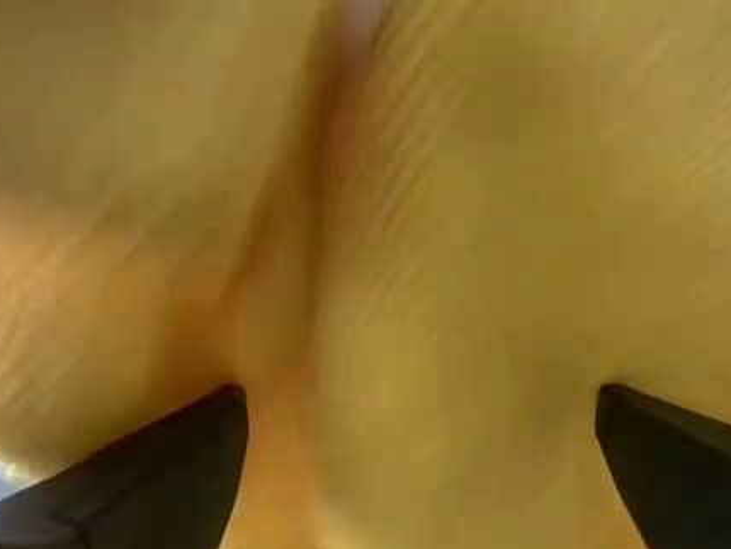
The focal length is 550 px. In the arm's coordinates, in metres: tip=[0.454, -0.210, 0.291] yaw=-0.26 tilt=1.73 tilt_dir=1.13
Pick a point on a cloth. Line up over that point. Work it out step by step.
Cloth: at (417, 255)
Spot straight below the gripper: (541, 497)
Gap right in the picture ~ 0.020 m (measured parallel to the ground, though from here the point appears left of the landing spot)
Gap up in the picture ~ -0.011 m (measured parallel to the ground, though from here the point appears above the landing spot)
Picture right, in the arm's axes = (cos(yaw), sin(yaw)) = (cos(-0.26), sin(-0.26)) = (0.966, -0.257)
Picture up, in the arm's axes = (-sin(yaw), cos(yaw)) = (0.257, 0.966)
Move = gap right * picture right + gap up * picture up = 0.020 * (0.966, -0.257) + (-0.011) * (0.257, 0.966) = (0.016, -0.016) m
New position = tip + move = (0.454, -0.210) + (0.016, -0.016) = (0.470, -0.226) m
Distance to move = sqrt(0.016**2 + (-0.016)**2) = 0.023 m
Lined up before the move (within 0.02 m)? 0.023 >= 0.02, so no
